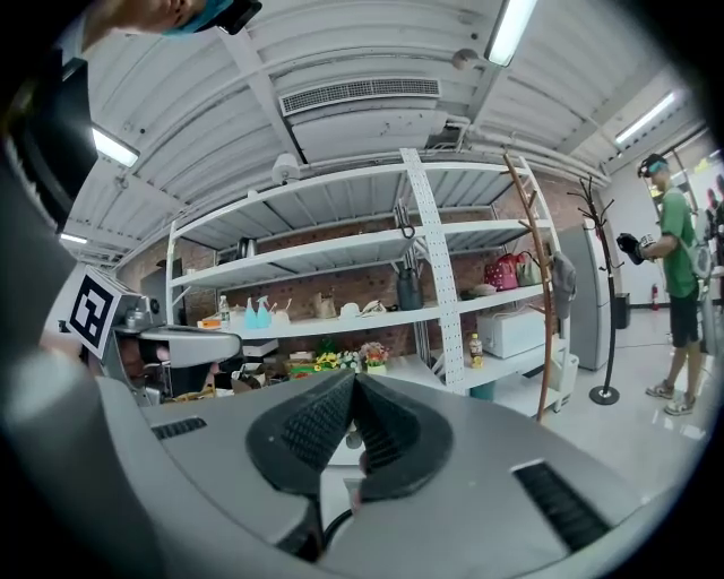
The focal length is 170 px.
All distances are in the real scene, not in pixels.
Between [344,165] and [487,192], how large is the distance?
1.370m

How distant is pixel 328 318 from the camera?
1.115 metres

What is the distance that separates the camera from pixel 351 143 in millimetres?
1296

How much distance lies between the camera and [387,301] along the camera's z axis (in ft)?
4.828

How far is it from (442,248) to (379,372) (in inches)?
32.82

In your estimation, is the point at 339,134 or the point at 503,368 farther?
the point at 339,134

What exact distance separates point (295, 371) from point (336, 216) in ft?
4.167

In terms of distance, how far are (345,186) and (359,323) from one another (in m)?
0.858

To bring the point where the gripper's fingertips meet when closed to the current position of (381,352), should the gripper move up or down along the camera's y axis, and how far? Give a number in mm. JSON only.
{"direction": "down", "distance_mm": 346}

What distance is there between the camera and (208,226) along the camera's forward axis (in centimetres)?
107.3

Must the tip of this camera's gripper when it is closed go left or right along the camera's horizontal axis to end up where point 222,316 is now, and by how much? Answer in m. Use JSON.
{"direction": "left", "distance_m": 0.869}

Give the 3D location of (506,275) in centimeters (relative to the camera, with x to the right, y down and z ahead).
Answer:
(95.0, -9.4, 90.4)

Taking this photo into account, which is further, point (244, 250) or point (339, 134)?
point (339, 134)

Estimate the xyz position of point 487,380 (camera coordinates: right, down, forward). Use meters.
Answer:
(0.713, 0.503, 0.758)

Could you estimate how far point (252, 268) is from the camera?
0.991m

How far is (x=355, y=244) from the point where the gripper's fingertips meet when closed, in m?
0.790

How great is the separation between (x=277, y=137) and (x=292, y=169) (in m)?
0.896

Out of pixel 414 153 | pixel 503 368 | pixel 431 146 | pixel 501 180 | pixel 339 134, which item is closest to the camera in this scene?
pixel 503 368

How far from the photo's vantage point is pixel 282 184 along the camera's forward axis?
1035 mm

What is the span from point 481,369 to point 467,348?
1.179 ft

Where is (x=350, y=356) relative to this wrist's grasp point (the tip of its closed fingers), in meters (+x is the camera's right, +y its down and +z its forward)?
(-0.046, 0.369, 0.936)

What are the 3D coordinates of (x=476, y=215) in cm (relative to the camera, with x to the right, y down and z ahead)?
(118.6, -74.9, 144.5)

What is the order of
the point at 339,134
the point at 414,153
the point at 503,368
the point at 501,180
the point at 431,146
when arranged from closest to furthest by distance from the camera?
the point at 503,368 → the point at 414,153 → the point at 501,180 → the point at 339,134 → the point at 431,146

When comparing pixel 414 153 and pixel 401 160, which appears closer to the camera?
pixel 414 153

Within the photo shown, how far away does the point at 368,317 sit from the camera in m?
0.835

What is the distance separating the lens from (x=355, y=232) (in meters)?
1.510

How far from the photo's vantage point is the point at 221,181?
66.02 inches
